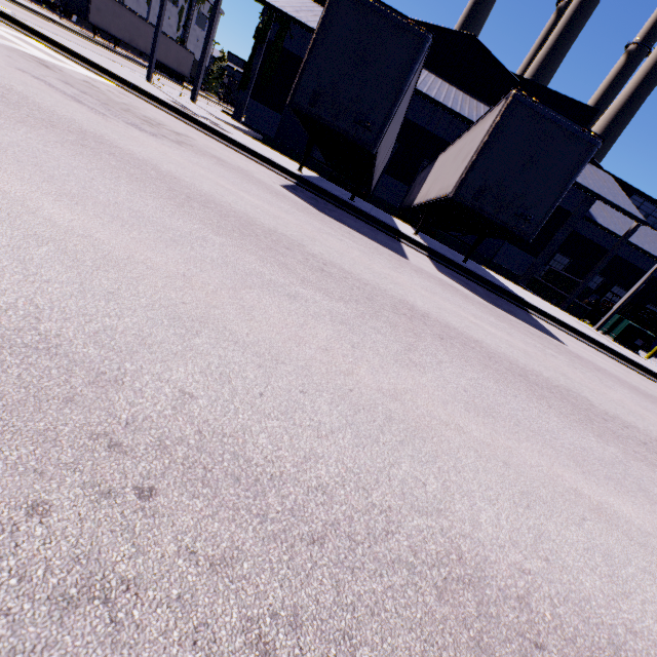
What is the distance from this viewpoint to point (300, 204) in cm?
780

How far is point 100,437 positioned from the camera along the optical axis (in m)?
1.22

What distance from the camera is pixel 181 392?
1.57 m

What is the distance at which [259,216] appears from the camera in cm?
509

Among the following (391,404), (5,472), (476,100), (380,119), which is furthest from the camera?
(476,100)

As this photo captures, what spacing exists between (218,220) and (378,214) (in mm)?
10262

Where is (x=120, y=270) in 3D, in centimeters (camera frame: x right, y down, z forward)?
(-138, -38, 217)

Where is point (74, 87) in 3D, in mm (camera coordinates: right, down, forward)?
(-5272, -4995, 6816)

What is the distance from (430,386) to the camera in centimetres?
289

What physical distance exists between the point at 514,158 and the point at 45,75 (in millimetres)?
10665

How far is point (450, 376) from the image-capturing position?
10.8 ft

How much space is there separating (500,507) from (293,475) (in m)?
1.35

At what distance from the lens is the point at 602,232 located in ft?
90.6

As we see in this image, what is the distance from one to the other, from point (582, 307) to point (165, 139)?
21429 mm

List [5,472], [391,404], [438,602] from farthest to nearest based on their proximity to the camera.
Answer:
[391,404]
[438,602]
[5,472]

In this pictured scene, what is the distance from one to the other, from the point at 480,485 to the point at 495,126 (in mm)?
9435

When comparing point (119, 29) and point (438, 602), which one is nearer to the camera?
point (438, 602)

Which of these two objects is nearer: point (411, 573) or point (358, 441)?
point (411, 573)

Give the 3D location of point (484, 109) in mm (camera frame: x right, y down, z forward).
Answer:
(9018, -12708, 19047)

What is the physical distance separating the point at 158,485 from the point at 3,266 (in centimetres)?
150

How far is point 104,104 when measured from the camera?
6836 millimetres

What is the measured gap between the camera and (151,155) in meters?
5.10

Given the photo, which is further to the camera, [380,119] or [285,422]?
[380,119]
